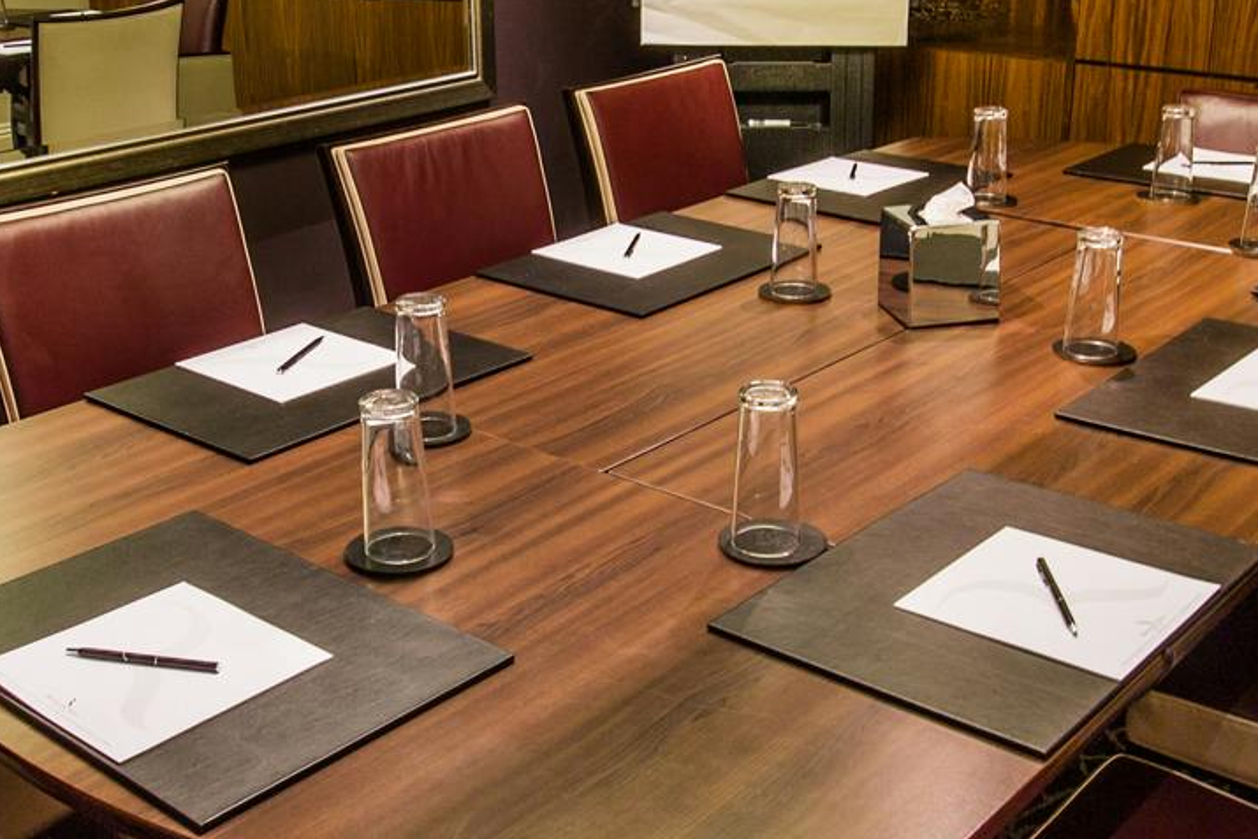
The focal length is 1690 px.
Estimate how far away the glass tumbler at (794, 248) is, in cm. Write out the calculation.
Endpoints: (811, 182), (790, 304)
Actual span ~ 16.1 cm
Apparent span = sqrt((811 - 790)**2 + (304 - 182)**2) = 124 px
Distance = focal length * actual span / apparent span = 1690 * 16.1 / 124 = 219.4 cm
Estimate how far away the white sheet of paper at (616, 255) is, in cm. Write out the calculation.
Endpoints: (534, 257), (721, 248)
Actual span ~ 26.2 cm
Apparent span = sqrt((721 - 534)**2 + (257 - 248)**2) = 187 px
Distance = focal length * actual span / apparent span = 1690 * 26.2 / 187 = 236.8 cm
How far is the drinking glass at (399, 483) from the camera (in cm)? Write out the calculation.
Endpoints: (411, 393), (395, 579)
Actual span ~ 16.4 cm
Apparent span = sqrt((411 - 395)**2 + (579 - 393)**2) = 187 px
Distance = focal length * actual span / apparent span = 1690 * 16.4 / 187 = 148.2 cm
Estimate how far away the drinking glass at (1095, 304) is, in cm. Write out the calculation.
Endpoints: (1086, 226), (1096, 366)
Actual span ~ 16.1 cm
Apparent span = sqrt((1096 - 1086)**2 + (366 - 226)**2) = 140 px
Distance = focal length * actual span / apparent span = 1690 * 16.1 / 140 = 194.4 cm
